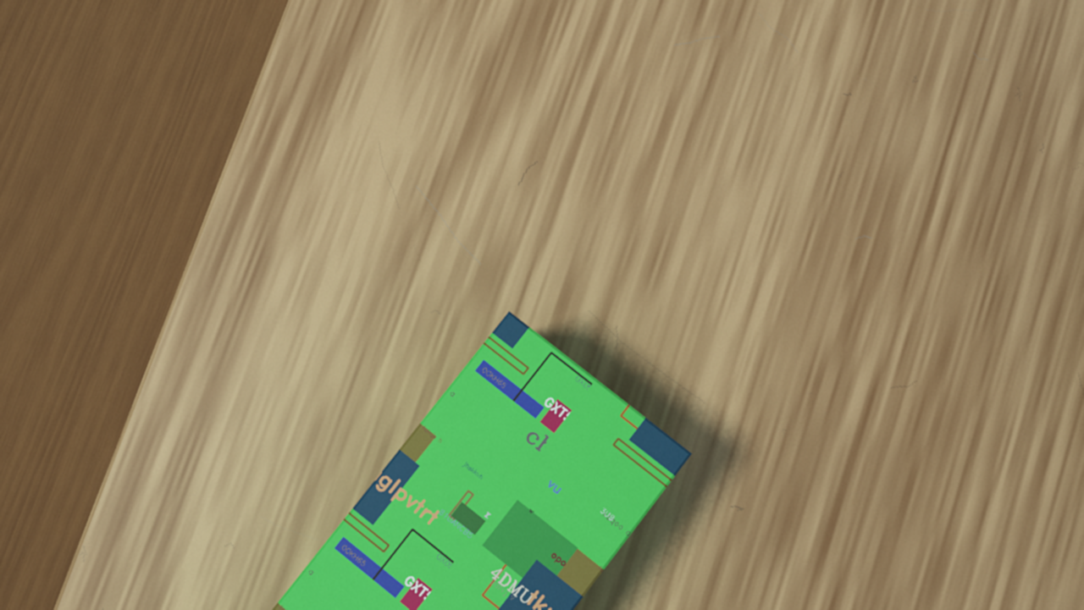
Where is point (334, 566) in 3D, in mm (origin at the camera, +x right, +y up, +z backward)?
(-64, -80, -356)

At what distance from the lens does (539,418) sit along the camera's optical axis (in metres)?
0.362

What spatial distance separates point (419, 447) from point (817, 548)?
0.159m

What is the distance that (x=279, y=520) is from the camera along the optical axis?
425 mm

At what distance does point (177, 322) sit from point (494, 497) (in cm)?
15.4

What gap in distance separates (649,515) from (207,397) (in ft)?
0.557

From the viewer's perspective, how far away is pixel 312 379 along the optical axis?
0.432m

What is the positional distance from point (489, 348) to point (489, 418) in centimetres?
2.2

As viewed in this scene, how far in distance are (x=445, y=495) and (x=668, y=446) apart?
0.233ft

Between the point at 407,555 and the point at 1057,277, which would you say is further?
the point at 1057,277

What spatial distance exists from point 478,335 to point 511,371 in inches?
2.86

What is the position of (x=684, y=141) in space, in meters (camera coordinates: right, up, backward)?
(0.055, 0.063, -0.444)

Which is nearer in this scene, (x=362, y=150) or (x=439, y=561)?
(x=439, y=561)

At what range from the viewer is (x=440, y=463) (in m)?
0.360

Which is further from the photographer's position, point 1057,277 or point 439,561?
point 1057,277

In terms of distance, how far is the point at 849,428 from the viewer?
0.429m

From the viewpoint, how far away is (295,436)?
42.9cm

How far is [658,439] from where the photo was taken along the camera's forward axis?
0.361 metres

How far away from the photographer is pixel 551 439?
36.1 cm

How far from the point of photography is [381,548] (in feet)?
1.169

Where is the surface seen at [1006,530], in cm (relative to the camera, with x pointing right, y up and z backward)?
(17.0, -8.3, -42.4)
